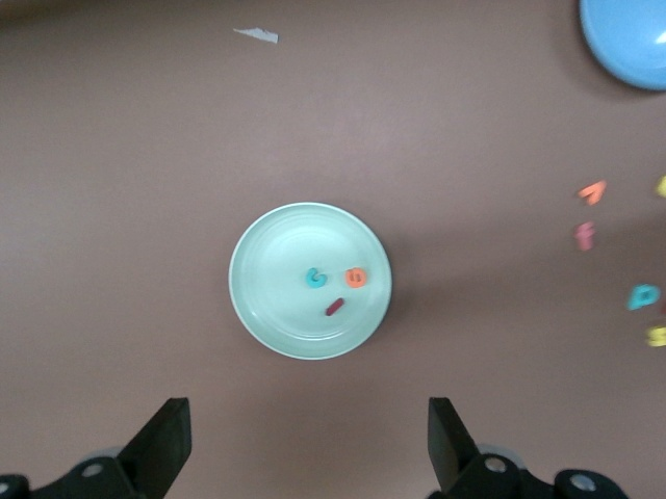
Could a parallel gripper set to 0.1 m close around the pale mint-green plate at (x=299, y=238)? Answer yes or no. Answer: no
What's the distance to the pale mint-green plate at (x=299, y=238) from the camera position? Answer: about 19.8 in
